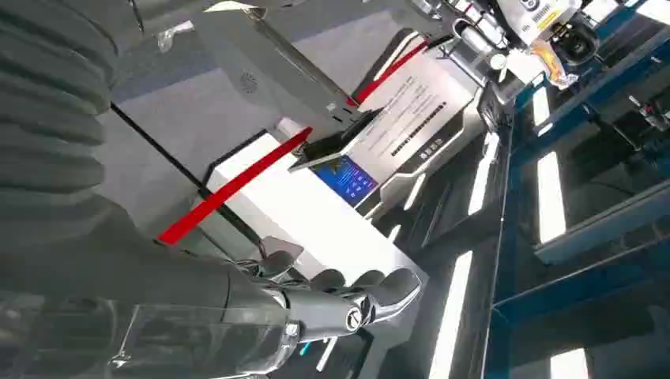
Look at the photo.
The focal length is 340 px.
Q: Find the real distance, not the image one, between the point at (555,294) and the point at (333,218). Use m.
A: 2.605m
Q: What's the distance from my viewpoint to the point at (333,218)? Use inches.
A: 170.7in
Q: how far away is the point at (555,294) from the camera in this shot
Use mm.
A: 2197mm
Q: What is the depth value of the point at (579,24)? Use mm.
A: 1808mm
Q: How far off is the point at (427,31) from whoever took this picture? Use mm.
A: 3460mm
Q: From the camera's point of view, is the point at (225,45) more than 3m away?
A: No
